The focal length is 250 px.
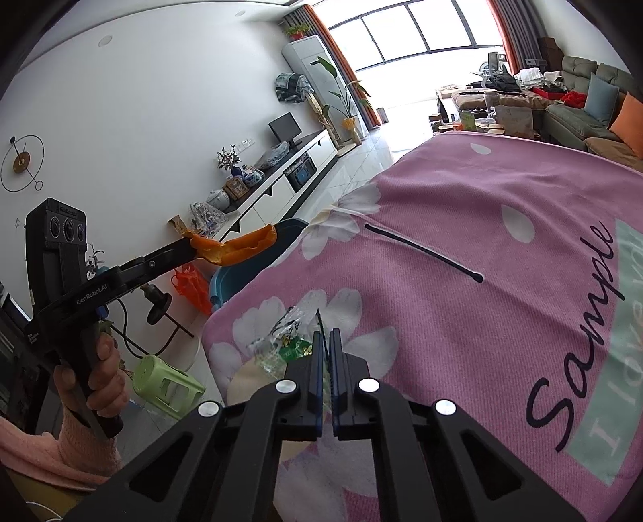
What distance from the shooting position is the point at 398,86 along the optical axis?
3.176 m

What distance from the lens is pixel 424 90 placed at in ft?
9.893

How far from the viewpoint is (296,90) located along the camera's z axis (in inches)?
89.62

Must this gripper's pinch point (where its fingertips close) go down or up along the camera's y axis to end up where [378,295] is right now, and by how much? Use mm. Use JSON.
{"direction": "up", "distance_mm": 25}

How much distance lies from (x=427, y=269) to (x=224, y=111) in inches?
95.80

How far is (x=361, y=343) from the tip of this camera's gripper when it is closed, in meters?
0.024

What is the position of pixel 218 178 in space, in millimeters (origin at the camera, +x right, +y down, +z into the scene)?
(-892, -837, 1827)

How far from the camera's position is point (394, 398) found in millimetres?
71

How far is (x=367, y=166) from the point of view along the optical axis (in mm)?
2180

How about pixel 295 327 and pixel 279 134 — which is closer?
pixel 295 327

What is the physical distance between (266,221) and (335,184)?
2.554 ft

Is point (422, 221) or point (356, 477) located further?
point (422, 221)

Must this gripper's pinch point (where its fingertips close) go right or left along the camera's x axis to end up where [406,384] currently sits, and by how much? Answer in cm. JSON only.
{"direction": "right", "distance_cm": 4.1}

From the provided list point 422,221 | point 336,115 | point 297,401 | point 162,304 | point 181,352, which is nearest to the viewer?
point 297,401

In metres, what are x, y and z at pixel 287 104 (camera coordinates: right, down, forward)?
(-0.434, -2.074, 2.391)

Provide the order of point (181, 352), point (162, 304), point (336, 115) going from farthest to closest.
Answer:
point (336, 115), point (181, 352), point (162, 304)

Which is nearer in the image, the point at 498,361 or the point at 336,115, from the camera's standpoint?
the point at 498,361

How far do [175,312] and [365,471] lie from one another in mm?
1841

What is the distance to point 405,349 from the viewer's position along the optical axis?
4.98 inches

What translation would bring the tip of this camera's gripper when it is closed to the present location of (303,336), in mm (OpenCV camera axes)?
(-15, 2, 30)

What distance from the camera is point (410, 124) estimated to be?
2.657 m

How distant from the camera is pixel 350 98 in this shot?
101.12 inches

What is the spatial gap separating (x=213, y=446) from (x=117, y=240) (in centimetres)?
180.0

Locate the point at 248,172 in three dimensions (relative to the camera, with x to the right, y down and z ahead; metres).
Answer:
(-0.670, -0.930, 1.961)

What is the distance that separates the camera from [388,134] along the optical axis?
264.1 centimetres

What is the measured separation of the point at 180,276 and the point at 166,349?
567 mm

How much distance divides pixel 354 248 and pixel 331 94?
3192 millimetres
